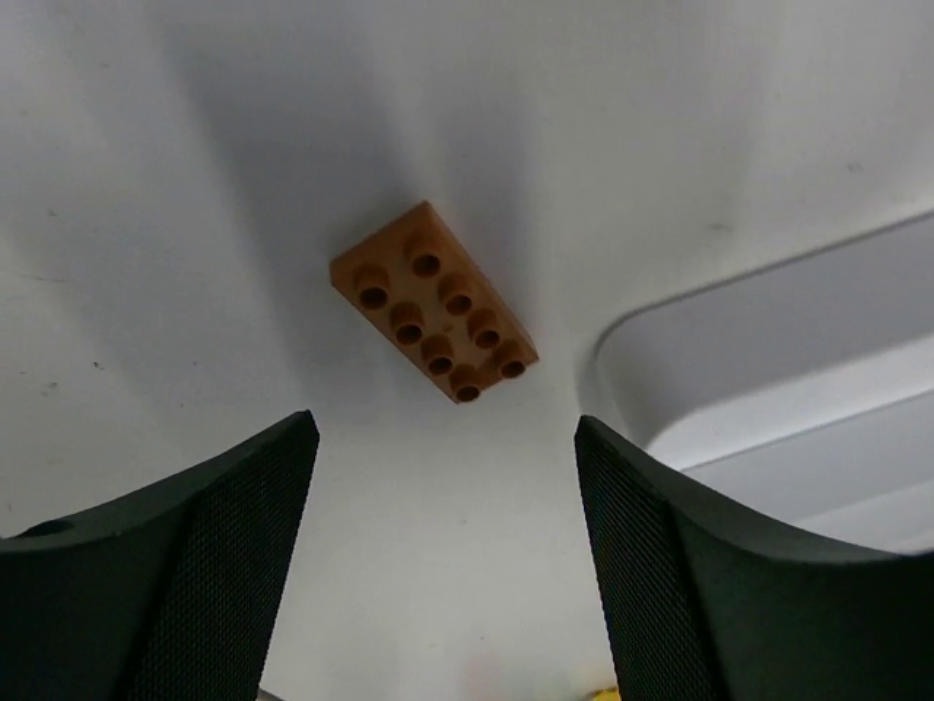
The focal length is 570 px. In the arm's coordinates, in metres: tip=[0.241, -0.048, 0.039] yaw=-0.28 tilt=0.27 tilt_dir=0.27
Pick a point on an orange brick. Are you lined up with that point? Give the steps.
Orange brick: pixel (434, 303)
Where the gripper would land: (428, 366)
Error right in the image ≈ 0.003 m
Error up in the image ≈ 0.021 m
Image right, in the arm's axes = (cos(yaw), sin(yaw)) = (cos(-0.28), sin(-0.28)) = (0.961, -0.276)
Image up, in the arm's axes = (-sin(yaw), cos(yaw)) = (0.276, 0.961)
Move = error right * image right + error up * image up = 0.003 * (0.961, -0.276) + 0.021 * (0.276, 0.961) = (0.009, 0.019) m
Target = tip + move = (0.241, -0.048) + (0.009, 0.019) = (0.250, -0.029) m
Length of the move = sqrt(0.009^2 + 0.019^2) = 0.021 m
Lined up (within 0.02 m)? 0.021 >= 0.02, so no
